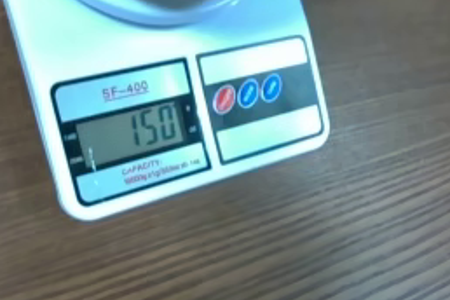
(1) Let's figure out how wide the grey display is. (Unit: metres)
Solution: 0.020 meters
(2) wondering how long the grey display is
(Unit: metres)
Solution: 0.048 meters
